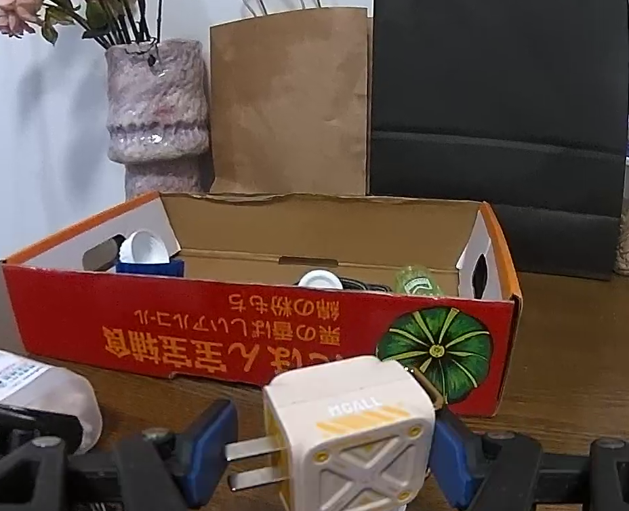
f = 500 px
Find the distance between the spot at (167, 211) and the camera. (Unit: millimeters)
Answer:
It's roughly 516 mm from the lens.
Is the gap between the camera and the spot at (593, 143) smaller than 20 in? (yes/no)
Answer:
yes
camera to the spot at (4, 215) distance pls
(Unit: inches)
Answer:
Close to 34.7 in.
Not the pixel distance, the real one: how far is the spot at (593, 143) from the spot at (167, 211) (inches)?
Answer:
Around 17.0 in.
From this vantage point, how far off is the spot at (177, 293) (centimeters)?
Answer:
I'd say 27.0 cm.
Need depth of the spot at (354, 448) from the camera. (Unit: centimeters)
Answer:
Roughly 11.4 cm from the viewpoint.
